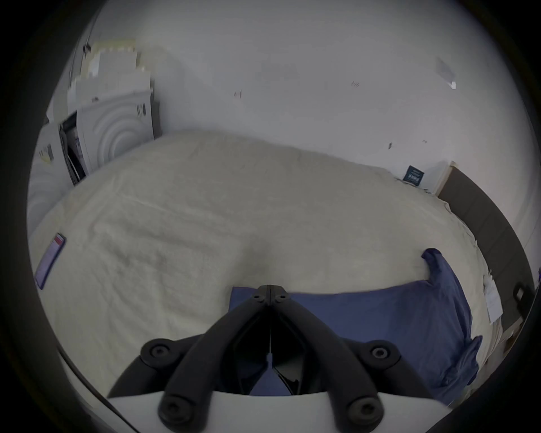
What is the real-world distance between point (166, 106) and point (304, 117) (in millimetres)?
975

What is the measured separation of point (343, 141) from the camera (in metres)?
0.834

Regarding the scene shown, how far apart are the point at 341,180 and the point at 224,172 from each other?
418 mm

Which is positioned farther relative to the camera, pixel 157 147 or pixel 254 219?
pixel 157 147

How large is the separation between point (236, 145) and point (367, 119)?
2.530 ft

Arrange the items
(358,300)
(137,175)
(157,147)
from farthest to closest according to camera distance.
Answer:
(157,147), (137,175), (358,300)

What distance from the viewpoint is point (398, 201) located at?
52.7 cm

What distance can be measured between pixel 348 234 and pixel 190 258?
1.069 ft

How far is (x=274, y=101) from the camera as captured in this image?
755mm

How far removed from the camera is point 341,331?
18.0cm

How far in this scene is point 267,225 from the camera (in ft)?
1.048

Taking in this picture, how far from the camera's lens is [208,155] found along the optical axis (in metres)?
0.557

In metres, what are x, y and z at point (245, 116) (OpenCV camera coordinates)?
(-0.152, -0.608, 0.831)

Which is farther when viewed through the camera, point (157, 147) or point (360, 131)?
point (360, 131)

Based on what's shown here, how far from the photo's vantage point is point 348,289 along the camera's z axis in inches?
9.24

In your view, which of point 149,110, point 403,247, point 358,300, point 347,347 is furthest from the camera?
point 149,110

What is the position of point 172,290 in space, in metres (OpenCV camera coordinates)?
(-0.145, 0.108, 0.191)

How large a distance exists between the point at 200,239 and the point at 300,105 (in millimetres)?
876

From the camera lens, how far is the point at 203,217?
1.011 ft

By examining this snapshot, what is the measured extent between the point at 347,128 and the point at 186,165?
0.873 metres

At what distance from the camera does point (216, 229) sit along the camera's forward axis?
0.293 meters

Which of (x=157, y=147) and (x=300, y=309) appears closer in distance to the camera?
(x=300, y=309)

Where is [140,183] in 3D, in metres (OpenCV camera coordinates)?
(-0.385, -0.098, 0.361)
